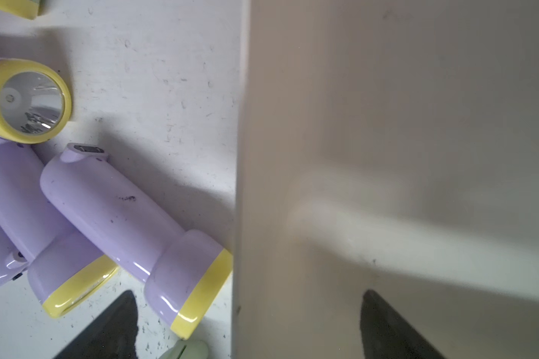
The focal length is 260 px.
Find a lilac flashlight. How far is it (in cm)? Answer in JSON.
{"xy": [179, 261], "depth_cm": 12.9}
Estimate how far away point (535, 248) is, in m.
0.116
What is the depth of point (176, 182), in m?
0.162
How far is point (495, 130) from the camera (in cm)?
11.1
